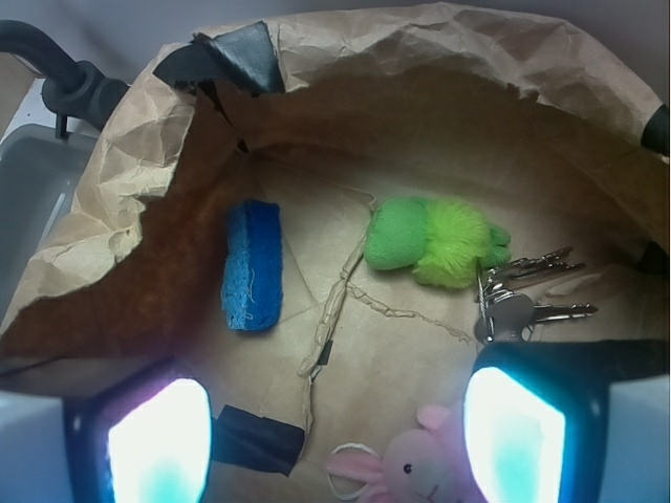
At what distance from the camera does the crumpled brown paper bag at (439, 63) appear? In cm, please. 11.8 cm
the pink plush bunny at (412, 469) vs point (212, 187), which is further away point (212, 187)
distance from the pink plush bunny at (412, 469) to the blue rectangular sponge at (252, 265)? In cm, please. 11.8 cm
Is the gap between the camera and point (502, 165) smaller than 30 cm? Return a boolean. true
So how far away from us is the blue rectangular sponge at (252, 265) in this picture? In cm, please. 17.5 cm
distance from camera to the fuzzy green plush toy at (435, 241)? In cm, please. 16.2 cm
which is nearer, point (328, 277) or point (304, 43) point (304, 43)
